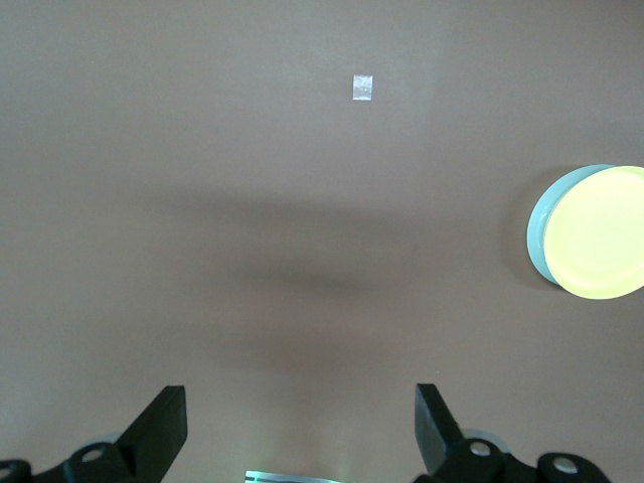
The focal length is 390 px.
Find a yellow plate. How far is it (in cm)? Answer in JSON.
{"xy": [604, 234], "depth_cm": 50.4}
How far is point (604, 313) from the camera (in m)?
0.591
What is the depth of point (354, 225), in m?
0.545
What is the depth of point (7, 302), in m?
0.575
